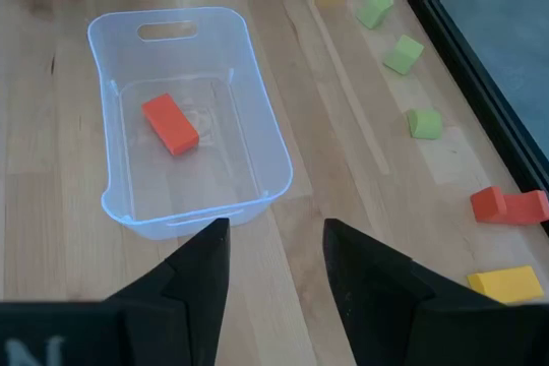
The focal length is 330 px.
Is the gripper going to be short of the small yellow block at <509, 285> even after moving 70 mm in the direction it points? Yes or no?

yes

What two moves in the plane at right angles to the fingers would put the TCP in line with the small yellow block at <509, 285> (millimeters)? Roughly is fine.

240 to the right, then 143 down

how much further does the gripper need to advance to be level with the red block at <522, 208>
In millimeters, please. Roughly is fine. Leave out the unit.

214

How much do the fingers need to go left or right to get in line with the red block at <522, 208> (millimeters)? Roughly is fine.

276 to the right

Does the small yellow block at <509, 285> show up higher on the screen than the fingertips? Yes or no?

no

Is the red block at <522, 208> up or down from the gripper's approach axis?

down

